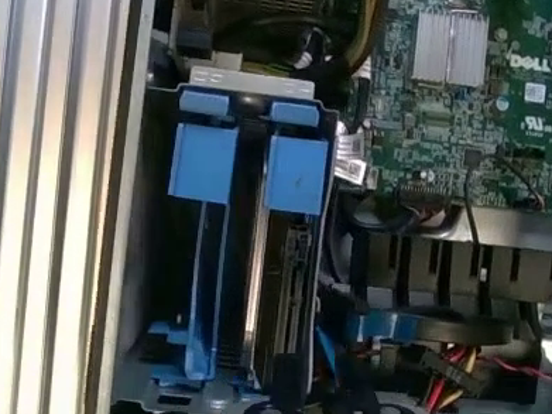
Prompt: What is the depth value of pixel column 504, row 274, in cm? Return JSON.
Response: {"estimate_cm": 27.0}

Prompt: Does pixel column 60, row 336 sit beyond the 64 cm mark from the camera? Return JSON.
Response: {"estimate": false}

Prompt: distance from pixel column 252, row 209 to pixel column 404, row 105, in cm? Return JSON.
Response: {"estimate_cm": 16.0}

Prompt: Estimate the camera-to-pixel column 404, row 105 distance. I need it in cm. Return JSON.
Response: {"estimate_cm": 34.1}

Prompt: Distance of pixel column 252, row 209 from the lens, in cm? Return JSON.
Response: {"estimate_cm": 22.5}

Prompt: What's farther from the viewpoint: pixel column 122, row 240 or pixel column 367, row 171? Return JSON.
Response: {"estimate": "pixel column 367, row 171"}

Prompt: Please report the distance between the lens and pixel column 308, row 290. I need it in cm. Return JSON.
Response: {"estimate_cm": 20.7}

